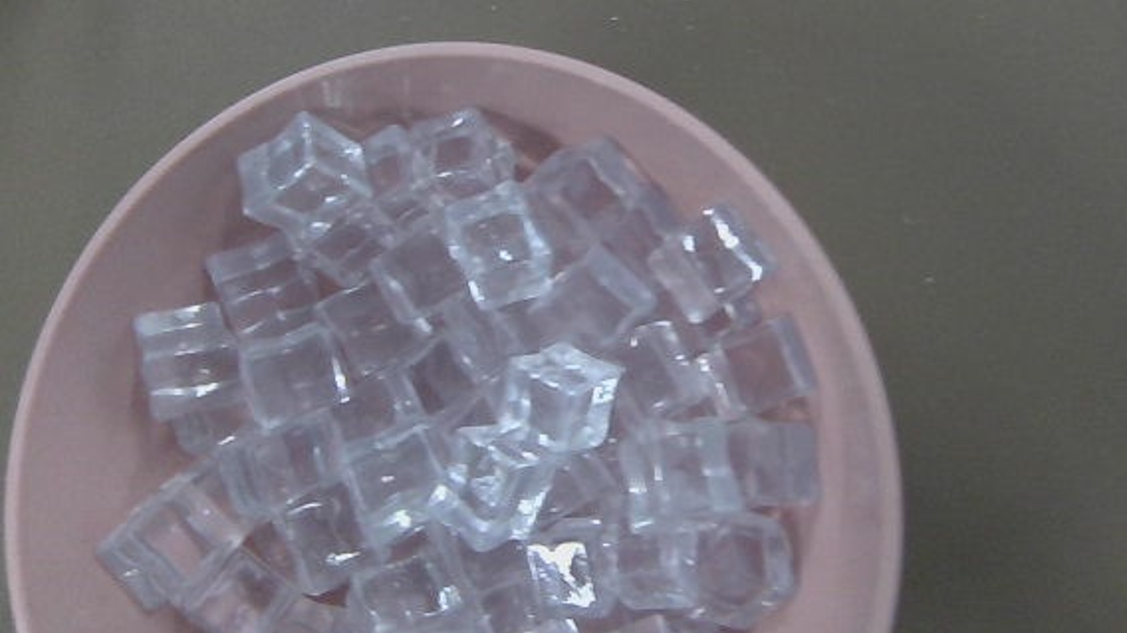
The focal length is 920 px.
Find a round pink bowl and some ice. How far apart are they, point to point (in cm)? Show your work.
Round pink bowl: pixel (90, 455), depth ~ 22.7 cm
Ice: pixel (187, 346), depth ~ 23.7 cm
Offset across the image ~ 3.2 cm
Depth offset = 23.7 - 22.7 = 1.0 cm
Distance = sqrt(offset across the image**2 + depth offset**2) = sqrt(3.2**2 + 1.0**2) = 3.4 cm
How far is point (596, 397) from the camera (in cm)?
23.1
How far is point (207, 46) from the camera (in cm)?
33.4
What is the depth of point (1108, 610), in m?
0.262
